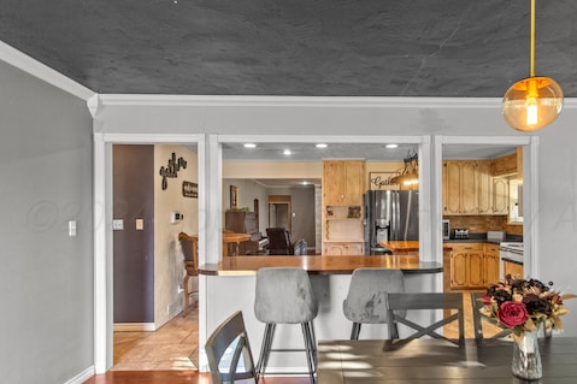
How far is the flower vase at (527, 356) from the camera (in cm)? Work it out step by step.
Endpoints: (527, 331), (526, 380)
Physical span ≈ 18.4 cm
Apparent span = √((527 − 526)² + (380 − 331)²) = 49 px
Focal length ≈ 420 px
Depth = focal length × physical span ÷ apparent span = 420 × 18.4 ÷ 49 = 157.7 cm
